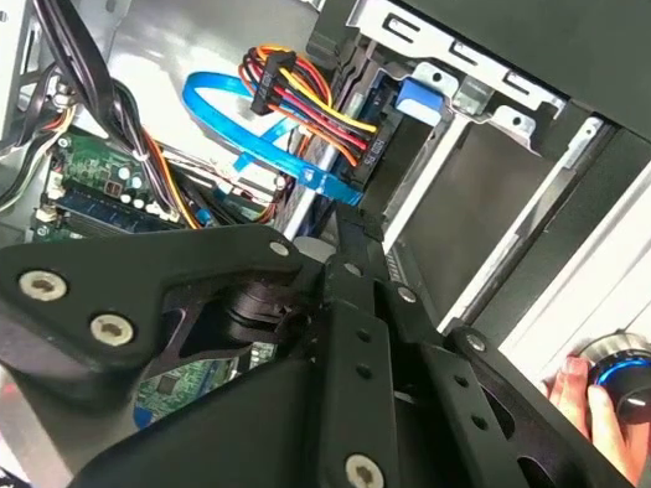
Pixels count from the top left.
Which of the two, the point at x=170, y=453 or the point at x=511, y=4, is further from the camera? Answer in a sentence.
It would be the point at x=511, y=4.
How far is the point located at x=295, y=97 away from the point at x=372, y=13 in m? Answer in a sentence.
I get 0.043 metres.
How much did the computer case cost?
Can't tell from the photo.
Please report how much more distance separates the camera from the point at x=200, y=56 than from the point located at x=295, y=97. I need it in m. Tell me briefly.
Estimated 0.133 metres.
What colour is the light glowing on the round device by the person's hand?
The light is blue.
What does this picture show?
A black robotic gripper is over an open computer case with cables and green circuit boards inside, while a hand holds a round device with a glowing light at the right.
